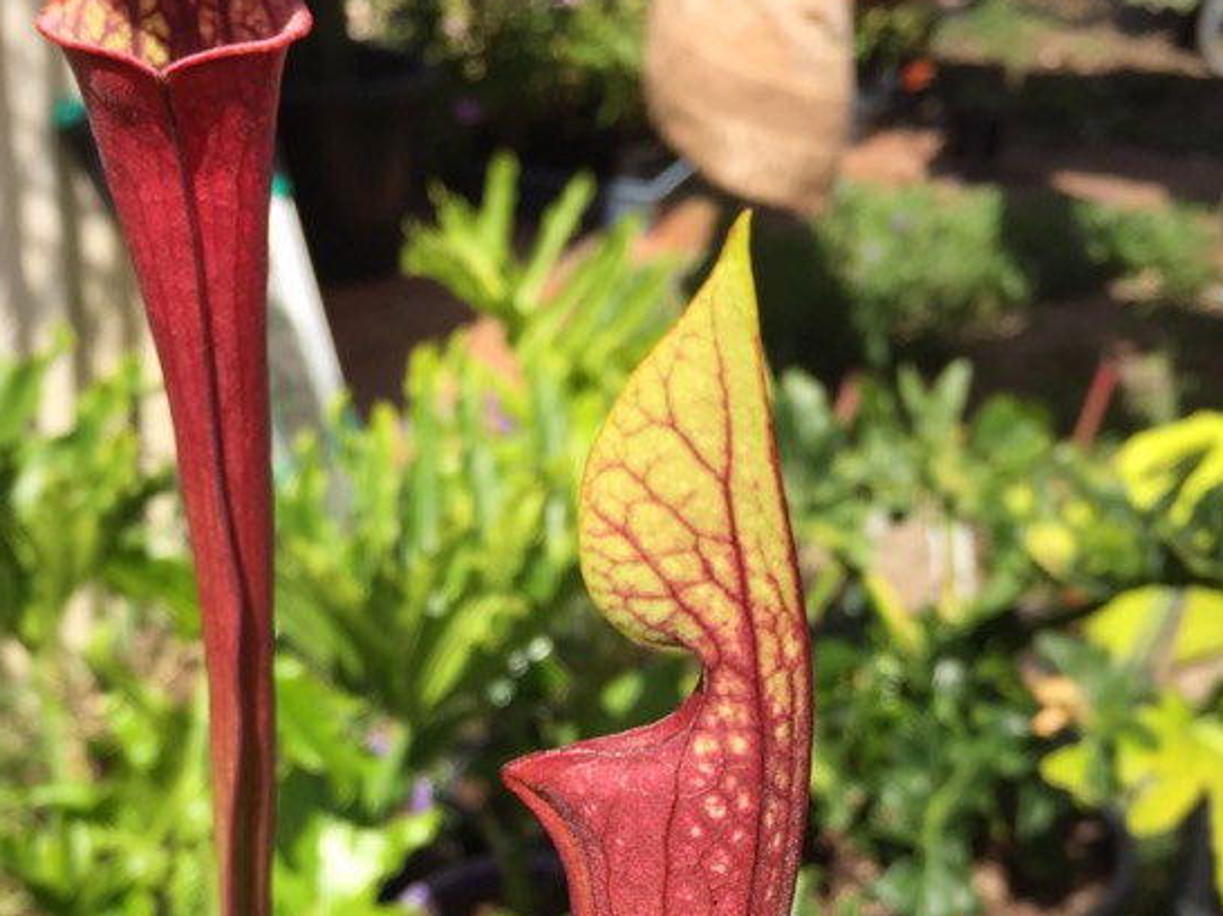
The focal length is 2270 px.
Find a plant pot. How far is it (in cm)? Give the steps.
Location: (359, 160)
Edge pixels: (346, 281), (370, 45)
Size in pixels = sqrt((370 - 346)**2 + (281 - 45)**2) = 237 px
True size ~ 22.1 cm
Depth = focal length * true size / size in pixels = 2270 * 22.1 / 237 = 211.7 cm
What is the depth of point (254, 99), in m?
0.58
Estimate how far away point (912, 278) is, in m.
2.25
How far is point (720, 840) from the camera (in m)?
0.55
